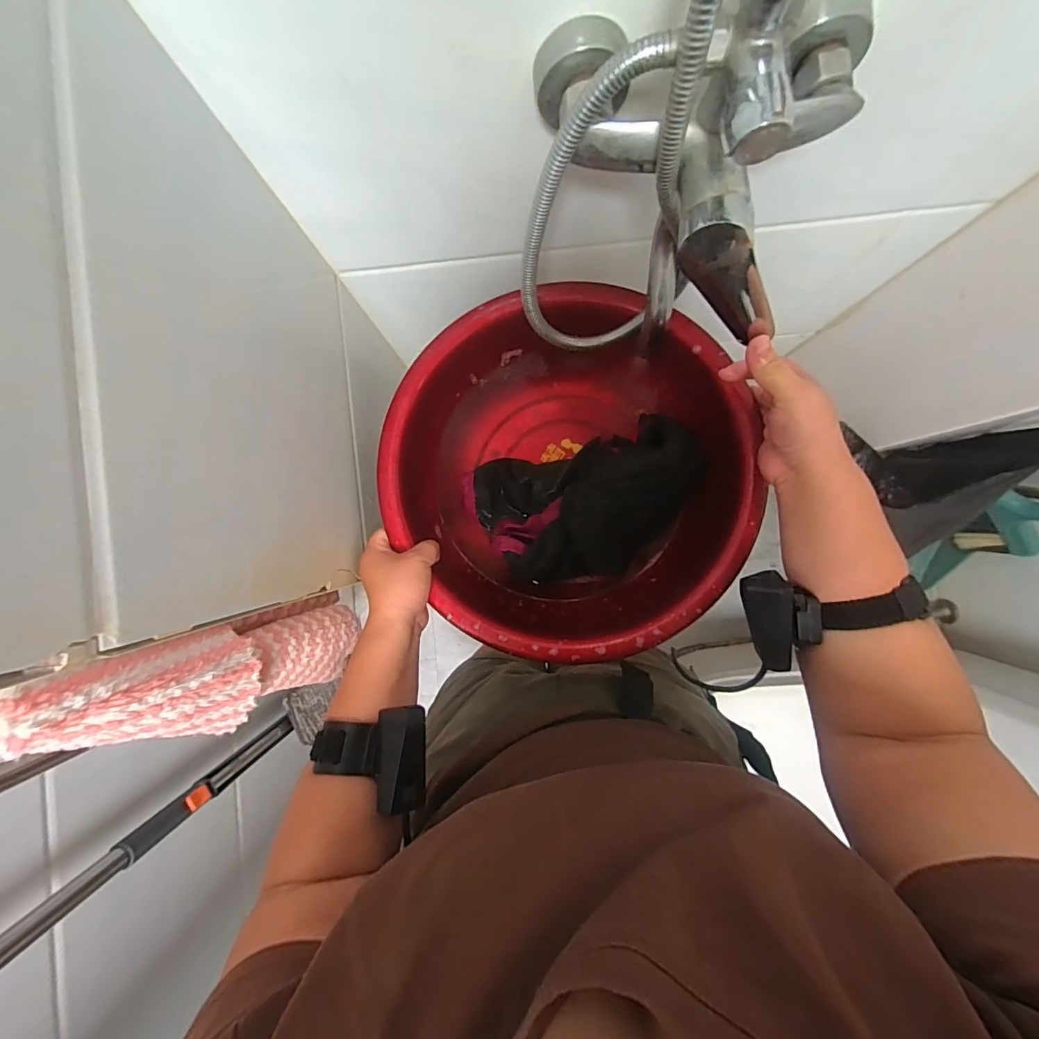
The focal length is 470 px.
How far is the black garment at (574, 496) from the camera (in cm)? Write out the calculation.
Edges: (481, 525), (705, 457)
True span ≈ 25.2 cm
Span in pixels = √((705 − 481)² + (525 − 457)²) = 234 px
Distance = focal length × true span ÷ span in pixels = 470 × 25.2 ÷ 234 = 50.6 cm
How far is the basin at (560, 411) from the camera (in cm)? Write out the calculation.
Edges: (378, 477), (763, 479)
True span ≈ 41.2 cm
Span in pixels = √((763 − 378)² + (479 − 477)²) = 385 px
Distance = focal length × true span ÷ span in pixels = 470 × 41.2 ÷ 385 = 50.3 cm
